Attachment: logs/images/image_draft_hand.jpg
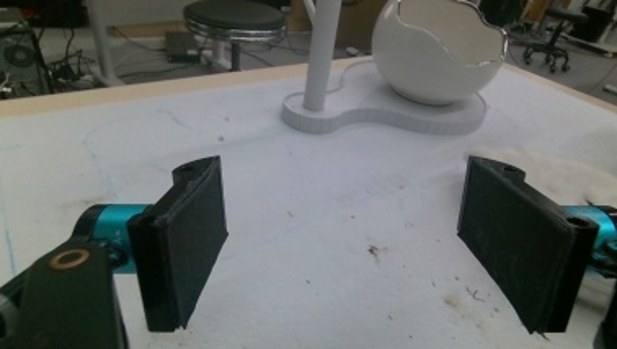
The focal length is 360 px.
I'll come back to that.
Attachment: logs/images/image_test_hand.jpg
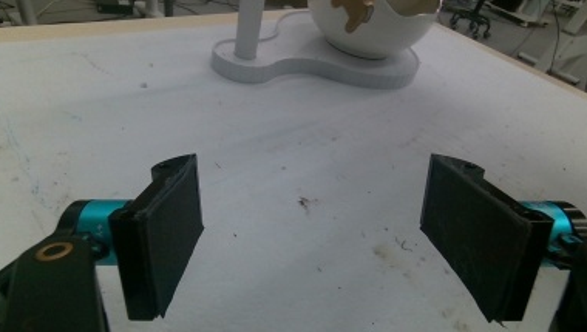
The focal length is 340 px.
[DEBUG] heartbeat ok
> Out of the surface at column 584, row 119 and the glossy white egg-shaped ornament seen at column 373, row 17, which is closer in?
the glossy white egg-shaped ornament seen at column 373, row 17
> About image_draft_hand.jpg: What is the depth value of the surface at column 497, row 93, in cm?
48.9 centimeters
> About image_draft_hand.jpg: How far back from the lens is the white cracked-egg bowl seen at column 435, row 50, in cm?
32.2 centimeters
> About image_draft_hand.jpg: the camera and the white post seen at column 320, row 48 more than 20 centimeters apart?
yes
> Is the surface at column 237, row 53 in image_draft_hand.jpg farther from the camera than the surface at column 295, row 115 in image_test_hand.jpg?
yes
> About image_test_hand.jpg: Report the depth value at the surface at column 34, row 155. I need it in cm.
18.2 centimeters
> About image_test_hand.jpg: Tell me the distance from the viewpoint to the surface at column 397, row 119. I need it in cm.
31.0 centimeters
